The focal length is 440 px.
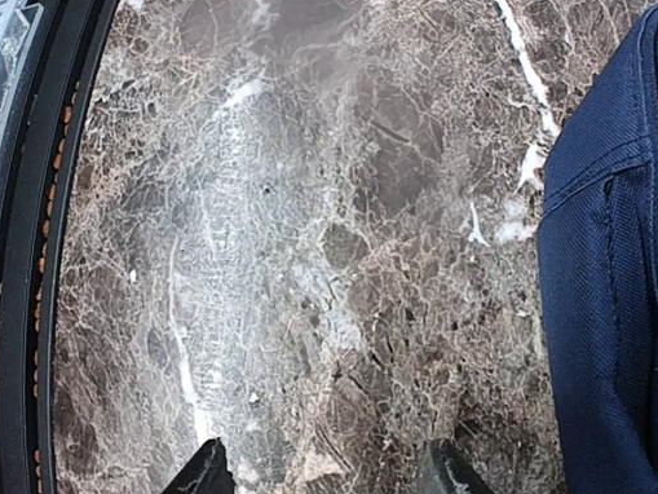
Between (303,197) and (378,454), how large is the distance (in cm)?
10.2

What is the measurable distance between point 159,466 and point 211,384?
0.149ft

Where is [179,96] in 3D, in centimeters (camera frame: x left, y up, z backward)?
(6.7, 6.7, -18.2)

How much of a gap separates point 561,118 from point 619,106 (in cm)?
5.5

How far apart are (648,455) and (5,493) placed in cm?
28.0

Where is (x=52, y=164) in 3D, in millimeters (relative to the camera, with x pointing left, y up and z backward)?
(136, 40, -187)

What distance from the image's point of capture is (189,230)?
173mm

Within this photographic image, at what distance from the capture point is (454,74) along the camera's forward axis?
170 millimetres

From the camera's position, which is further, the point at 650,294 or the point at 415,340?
the point at 415,340

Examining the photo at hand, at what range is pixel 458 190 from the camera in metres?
0.16

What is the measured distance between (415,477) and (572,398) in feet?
0.22

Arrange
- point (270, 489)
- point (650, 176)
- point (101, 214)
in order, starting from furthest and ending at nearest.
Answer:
point (101, 214)
point (270, 489)
point (650, 176)

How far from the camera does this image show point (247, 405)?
16.1cm

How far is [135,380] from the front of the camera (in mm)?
167

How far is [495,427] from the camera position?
0.15 meters

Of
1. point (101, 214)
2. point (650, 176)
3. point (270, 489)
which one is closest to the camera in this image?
point (650, 176)

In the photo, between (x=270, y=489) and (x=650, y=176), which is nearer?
(x=650, y=176)

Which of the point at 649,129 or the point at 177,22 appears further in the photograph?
the point at 177,22

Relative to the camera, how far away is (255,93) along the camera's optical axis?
0.18 metres

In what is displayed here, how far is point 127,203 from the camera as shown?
0.583ft

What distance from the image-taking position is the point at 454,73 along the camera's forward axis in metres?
0.17

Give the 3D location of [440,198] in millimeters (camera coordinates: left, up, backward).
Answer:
(-42, 18, -164)

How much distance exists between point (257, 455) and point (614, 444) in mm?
126
